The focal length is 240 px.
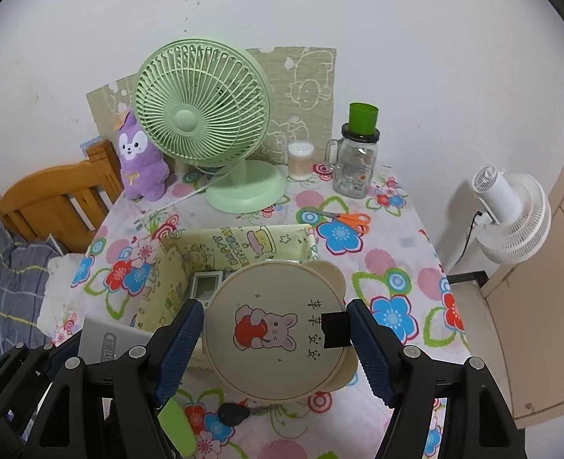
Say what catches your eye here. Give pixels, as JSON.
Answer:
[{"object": "round mirror", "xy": [273, 324]}]

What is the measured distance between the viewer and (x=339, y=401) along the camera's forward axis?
0.23m

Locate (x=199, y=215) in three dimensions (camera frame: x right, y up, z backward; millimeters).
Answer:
(-165, 28, -465)

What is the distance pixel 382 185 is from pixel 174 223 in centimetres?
45.9

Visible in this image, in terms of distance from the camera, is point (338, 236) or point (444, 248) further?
point (444, 248)

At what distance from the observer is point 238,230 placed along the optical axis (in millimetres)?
298

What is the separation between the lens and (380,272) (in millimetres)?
356

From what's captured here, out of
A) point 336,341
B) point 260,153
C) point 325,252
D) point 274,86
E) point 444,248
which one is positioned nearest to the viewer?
point 336,341

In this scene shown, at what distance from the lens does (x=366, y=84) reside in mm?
439

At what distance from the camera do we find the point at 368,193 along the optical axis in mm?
494

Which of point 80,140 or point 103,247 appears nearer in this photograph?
point 103,247

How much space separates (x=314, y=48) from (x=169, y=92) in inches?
12.36

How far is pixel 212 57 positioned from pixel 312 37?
269 millimetres

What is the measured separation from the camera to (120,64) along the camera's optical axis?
0.36 metres

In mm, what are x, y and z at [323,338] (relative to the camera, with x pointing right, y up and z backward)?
(20, -52, -106)

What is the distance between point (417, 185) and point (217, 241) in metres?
0.61

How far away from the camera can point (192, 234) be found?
0.974 feet

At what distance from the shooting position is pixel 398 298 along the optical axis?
32.3 centimetres
